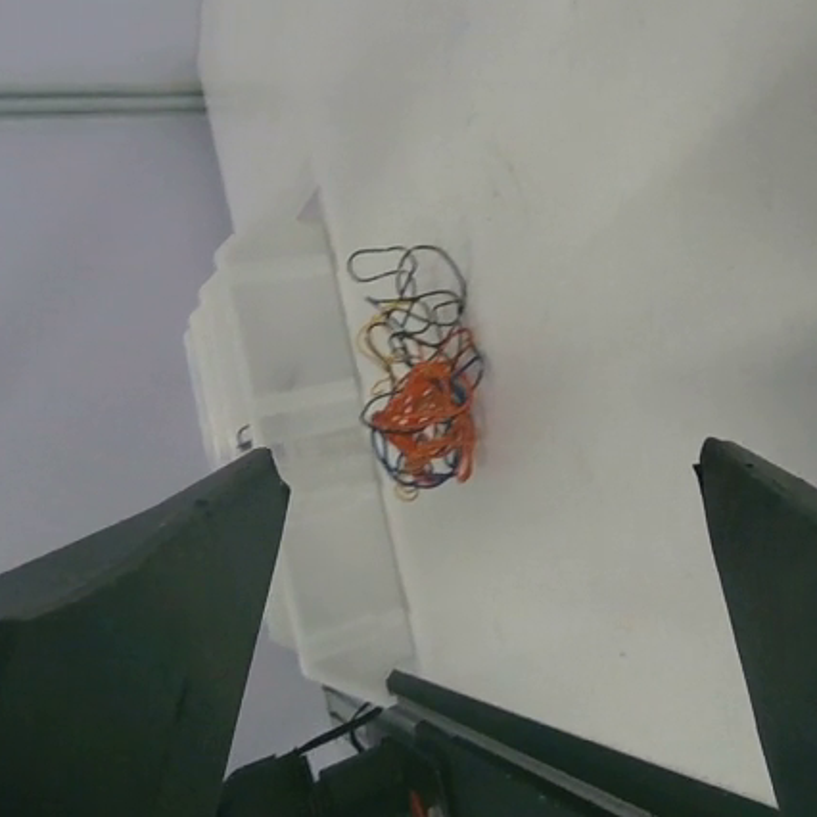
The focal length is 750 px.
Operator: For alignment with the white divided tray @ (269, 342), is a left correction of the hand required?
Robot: Yes.
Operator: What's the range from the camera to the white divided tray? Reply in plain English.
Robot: The z-distance from the camera to the white divided tray is 500 millimetres.
